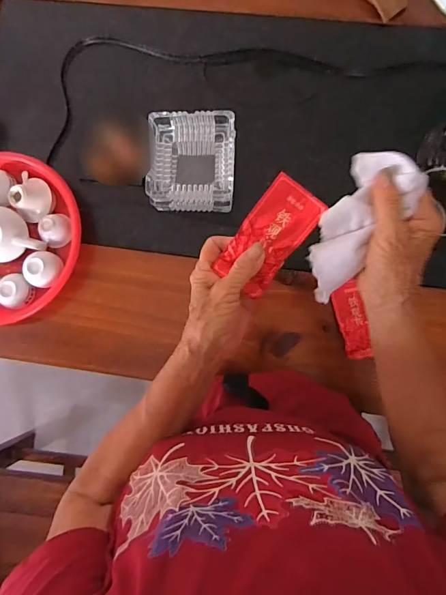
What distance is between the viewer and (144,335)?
56.9 cm

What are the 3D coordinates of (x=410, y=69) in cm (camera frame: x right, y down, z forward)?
(29.1, -35.3, 60.0)

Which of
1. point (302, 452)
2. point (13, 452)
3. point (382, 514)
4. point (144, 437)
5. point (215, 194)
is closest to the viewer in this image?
point (382, 514)

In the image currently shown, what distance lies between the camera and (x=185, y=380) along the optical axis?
36.1 cm

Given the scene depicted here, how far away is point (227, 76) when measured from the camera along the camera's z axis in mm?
613

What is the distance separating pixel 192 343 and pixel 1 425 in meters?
1.247

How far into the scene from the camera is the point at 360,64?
1.996 feet

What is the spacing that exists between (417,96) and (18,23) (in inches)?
25.62

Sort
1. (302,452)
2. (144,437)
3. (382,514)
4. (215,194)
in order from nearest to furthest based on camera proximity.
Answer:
(382,514) < (302,452) < (144,437) < (215,194)

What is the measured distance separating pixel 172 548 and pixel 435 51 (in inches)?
28.97

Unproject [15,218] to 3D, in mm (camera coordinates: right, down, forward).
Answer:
(-305, -117, 569)

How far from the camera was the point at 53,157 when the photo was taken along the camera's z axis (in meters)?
0.622

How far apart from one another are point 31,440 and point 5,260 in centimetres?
92.7

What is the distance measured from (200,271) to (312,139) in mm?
346

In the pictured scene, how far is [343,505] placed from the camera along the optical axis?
0.871 ft

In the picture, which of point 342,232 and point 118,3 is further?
point 118,3

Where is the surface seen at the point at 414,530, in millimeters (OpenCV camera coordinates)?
(126, 153, 255)

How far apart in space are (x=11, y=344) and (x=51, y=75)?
1.429 ft

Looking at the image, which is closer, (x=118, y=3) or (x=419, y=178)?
(x=419, y=178)

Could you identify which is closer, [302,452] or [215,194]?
[302,452]

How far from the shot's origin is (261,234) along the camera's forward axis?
1.232ft

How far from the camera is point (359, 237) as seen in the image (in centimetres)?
34.3

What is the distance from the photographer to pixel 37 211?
1.887ft
